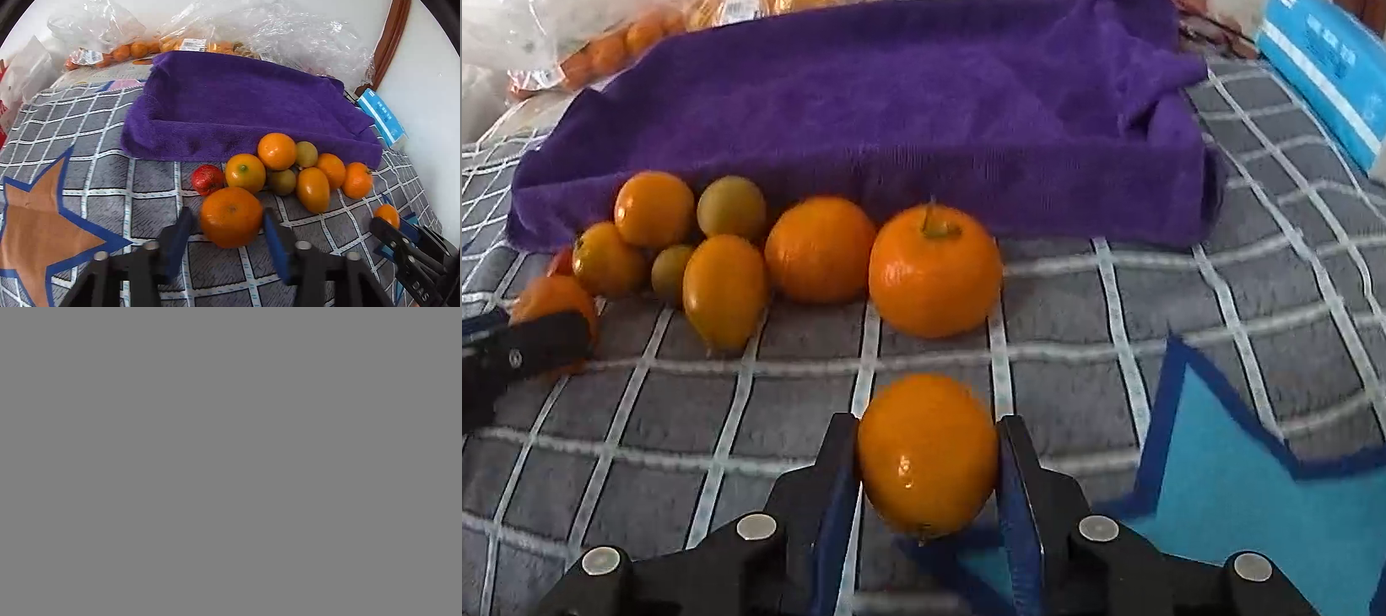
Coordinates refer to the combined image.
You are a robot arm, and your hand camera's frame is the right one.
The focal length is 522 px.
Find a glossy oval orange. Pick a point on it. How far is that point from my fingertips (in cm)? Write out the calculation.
Where the fingertips would meet: pixel (933, 442), depth ≈ 12.9 cm
Glossy oval orange: pixel (928, 454), depth ≈ 9.9 cm
Ahead = object depth - fingertip depth = 9.9 - 12.9 = -3.0 cm
Right of the fingertips ≈ -0.1 cm
Down from the fingertips ≈ -0.6 cm
Straight-line distance = sqrt(ahead^2 + right^2 + down^2) = sqrt((-3.0)^2 + (-0.1)^2 + (-0.6)^2) = 3.1 cm
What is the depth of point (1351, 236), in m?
0.17
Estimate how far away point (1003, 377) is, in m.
0.16
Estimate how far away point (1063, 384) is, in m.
0.15
